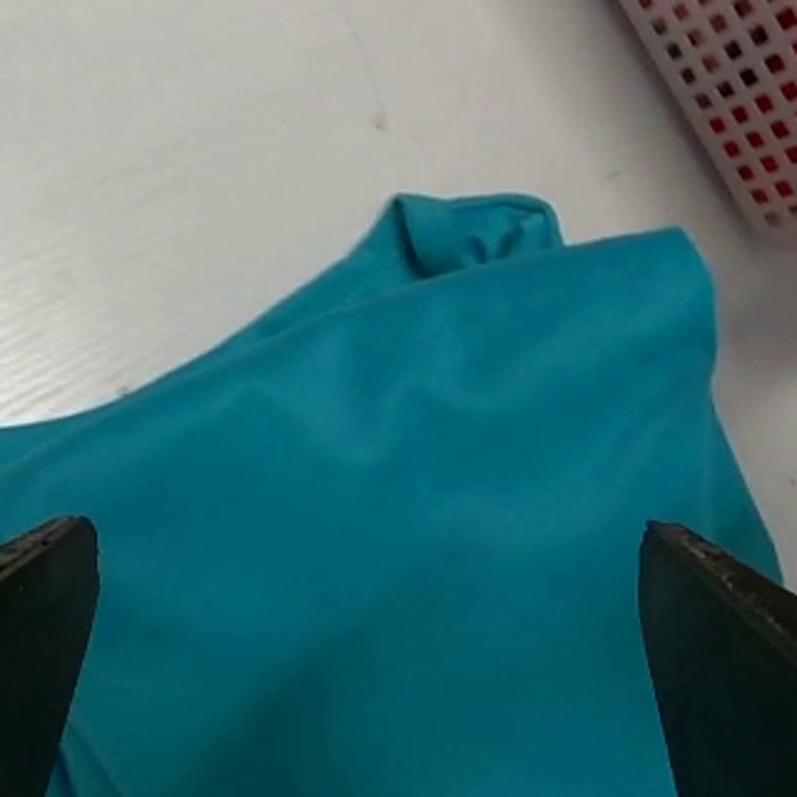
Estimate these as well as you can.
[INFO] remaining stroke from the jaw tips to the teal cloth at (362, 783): 0.6 cm
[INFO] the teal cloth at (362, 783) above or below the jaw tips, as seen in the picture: below
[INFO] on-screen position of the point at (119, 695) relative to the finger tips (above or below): below
